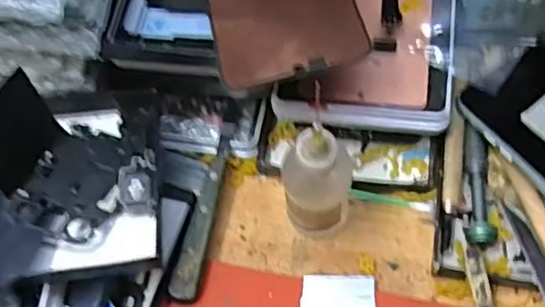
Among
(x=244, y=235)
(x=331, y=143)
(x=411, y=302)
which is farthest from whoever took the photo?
(x=244, y=235)

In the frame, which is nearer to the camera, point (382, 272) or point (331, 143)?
point (331, 143)

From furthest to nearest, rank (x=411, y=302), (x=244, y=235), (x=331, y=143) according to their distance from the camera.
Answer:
(x=244, y=235), (x=411, y=302), (x=331, y=143)

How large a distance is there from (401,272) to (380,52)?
0.125 meters

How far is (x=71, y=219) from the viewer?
318mm

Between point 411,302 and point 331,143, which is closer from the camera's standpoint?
point 331,143

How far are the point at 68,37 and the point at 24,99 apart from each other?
0.131 ft

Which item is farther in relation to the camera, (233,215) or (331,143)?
(233,215)

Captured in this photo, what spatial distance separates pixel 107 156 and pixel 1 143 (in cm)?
5.2

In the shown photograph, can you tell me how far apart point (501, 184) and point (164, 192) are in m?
0.191

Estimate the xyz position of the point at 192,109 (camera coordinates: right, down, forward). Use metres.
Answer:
(-0.048, -0.026, 0.387)

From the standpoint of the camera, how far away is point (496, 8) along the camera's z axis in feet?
1.263

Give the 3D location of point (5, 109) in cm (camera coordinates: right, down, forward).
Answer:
(-12.8, -2.1, 31.5)

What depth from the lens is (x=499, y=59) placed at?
0.384m

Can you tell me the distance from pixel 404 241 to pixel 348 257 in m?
0.034

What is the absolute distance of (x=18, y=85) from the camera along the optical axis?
0.321 meters

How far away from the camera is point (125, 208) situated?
0.328 metres

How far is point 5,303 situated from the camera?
30.7cm

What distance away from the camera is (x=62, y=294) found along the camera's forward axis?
12.51 inches

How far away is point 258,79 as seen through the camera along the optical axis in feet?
0.984

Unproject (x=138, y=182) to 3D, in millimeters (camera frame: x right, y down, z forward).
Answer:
(-69, 15, 331)

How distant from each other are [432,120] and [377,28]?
65 mm

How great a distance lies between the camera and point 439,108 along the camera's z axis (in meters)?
0.339
